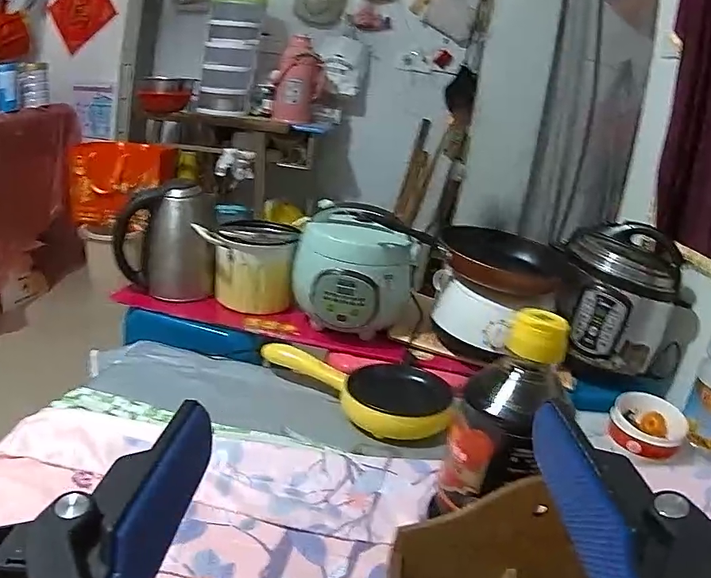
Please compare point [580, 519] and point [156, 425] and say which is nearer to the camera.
point [580, 519]
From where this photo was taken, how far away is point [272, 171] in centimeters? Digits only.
206.9
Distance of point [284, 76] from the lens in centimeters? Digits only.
184.0
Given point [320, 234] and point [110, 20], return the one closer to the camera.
point [320, 234]
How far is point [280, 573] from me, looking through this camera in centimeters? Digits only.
35.7
